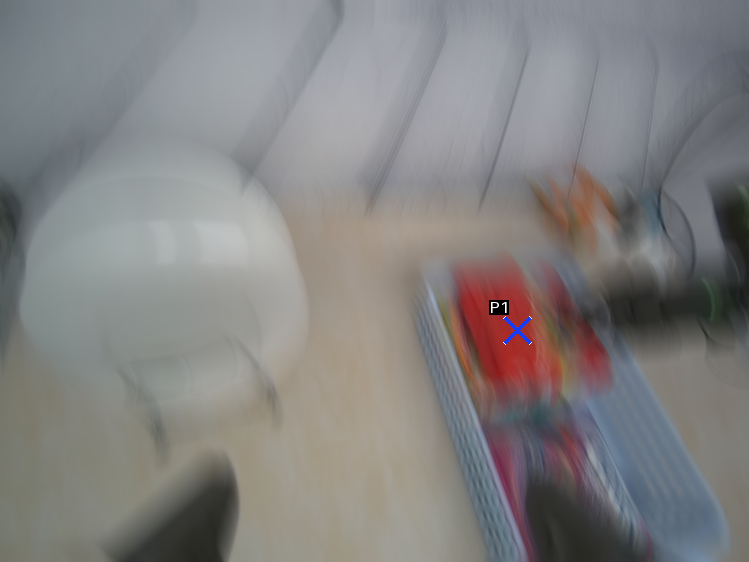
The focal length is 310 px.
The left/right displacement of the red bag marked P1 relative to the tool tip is 6.3 in to the right.
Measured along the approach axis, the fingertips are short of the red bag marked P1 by 9.0 in.
